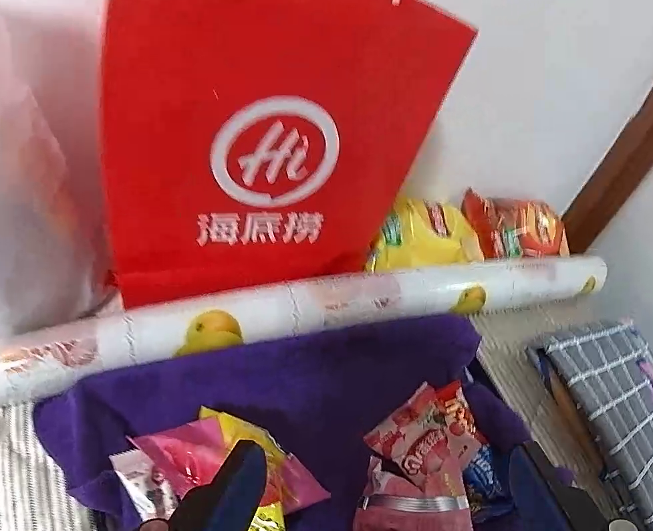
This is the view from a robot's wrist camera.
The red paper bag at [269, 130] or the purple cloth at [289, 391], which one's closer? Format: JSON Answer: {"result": "red paper bag"}
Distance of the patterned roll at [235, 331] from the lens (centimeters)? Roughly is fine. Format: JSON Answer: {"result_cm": 29}
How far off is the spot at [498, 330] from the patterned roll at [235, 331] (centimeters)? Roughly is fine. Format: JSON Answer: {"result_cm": 30}
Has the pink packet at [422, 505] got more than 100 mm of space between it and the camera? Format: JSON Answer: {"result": true}
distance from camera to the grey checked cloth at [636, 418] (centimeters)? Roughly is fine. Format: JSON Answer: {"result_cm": 35}
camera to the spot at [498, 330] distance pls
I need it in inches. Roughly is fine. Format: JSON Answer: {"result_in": 17}
